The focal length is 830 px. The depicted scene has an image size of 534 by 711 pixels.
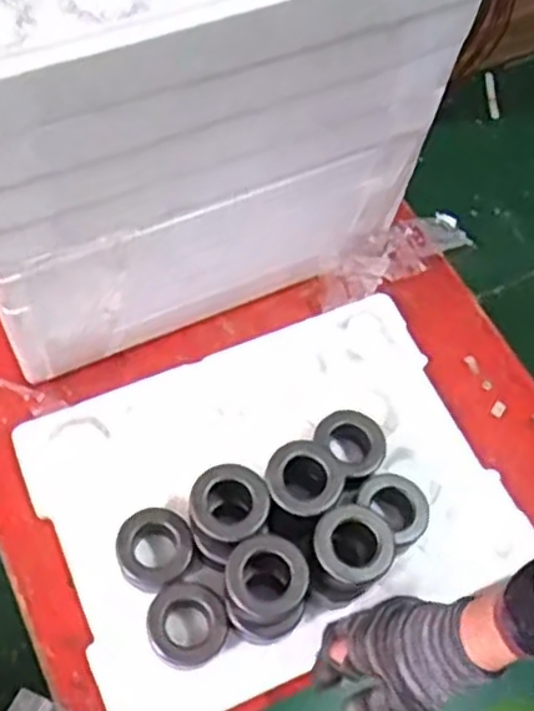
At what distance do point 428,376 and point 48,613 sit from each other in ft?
1.313

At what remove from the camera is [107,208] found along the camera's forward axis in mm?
584

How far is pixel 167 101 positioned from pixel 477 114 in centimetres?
144.6

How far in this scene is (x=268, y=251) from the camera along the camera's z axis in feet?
2.485

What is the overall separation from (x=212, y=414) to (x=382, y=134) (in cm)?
27.5

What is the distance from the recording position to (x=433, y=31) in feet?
1.933

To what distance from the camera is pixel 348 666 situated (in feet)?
1.886

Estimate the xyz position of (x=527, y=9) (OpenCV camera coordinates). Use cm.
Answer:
(51.8, -69.4, 171.0)

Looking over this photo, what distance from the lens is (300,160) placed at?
0.673m

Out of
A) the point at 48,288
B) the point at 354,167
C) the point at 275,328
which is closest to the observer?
the point at 48,288

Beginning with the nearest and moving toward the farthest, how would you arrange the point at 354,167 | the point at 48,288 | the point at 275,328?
the point at 48,288 → the point at 354,167 → the point at 275,328

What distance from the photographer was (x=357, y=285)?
0.796 m

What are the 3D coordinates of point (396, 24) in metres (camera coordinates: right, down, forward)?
(0.086, -0.222, 0.567)

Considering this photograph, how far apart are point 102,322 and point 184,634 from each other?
0.860ft

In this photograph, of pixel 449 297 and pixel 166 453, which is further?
pixel 449 297

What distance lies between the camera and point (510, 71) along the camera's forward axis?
2.057 meters

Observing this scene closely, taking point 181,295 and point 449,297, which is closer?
point 181,295

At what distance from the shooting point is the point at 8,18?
451 millimetres

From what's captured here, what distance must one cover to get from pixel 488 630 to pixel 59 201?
39.0 cm

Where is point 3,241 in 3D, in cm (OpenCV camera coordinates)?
(-18.1, -7.8, 55.9)

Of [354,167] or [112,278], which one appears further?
[354,167]

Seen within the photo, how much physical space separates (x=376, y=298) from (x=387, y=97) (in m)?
0.219

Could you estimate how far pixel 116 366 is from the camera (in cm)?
76.7
